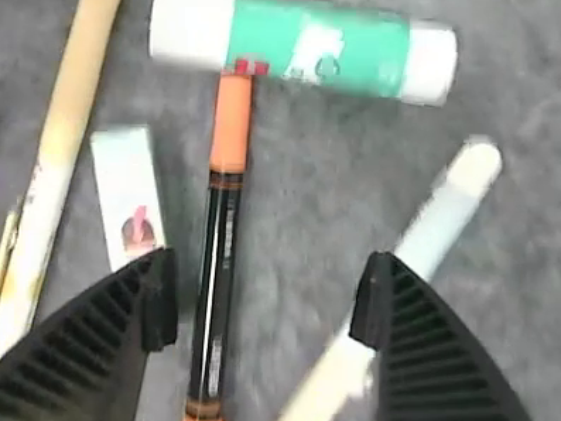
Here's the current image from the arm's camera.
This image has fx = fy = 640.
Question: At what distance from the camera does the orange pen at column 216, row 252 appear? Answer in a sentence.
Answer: The distance between the lens and the orange pen at column 216, row 252 is 18.7 centimeters.

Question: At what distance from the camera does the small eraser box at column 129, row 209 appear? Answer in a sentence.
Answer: The distance between the lens and the small eraser box at column 129, row 209 is 17.4 centimeters.

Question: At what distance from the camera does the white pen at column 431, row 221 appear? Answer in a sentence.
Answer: The distance between the lens and the white pen at column 431, row 221 is 19.2 centimeters.

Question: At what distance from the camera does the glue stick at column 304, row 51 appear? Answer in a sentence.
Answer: The distance between the lens and the glue stick at column 304, row 51 is 17.1 centimeters.

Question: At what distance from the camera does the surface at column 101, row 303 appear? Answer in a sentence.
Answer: The distance between the lens and the surface at column 101, row 303 is 11.2 centimeters.

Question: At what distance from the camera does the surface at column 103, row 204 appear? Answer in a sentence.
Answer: The distance between the lens and the surface at column 103, row 204 is 17.4 centimeters.

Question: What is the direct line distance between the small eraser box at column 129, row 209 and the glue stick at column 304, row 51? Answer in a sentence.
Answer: Between the small eraser box at column 129, row 209 and the glue stick at column 304, row 51, the distance is 6.4 centimeters.

